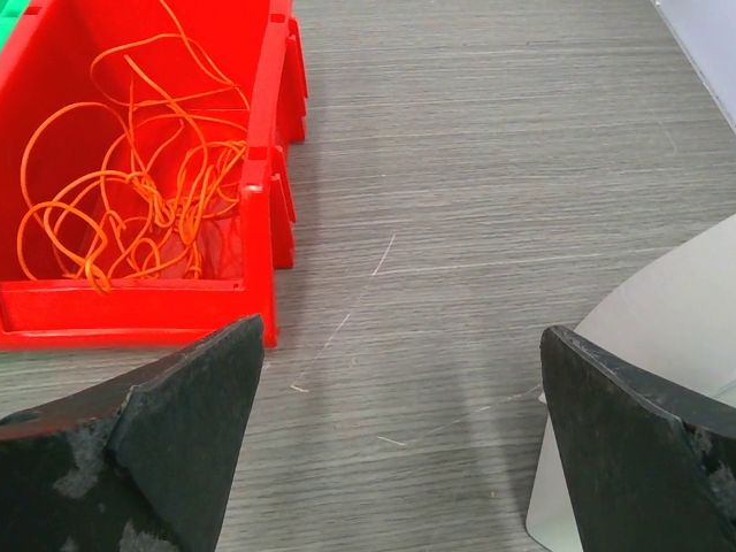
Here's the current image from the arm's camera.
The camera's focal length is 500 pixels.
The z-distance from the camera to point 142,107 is 308 mm.
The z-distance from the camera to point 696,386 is 117 mm.
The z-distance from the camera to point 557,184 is 285 mm.
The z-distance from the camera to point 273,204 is 204 mm.
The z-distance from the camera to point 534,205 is 278 mm.
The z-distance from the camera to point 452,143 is 304 mm.
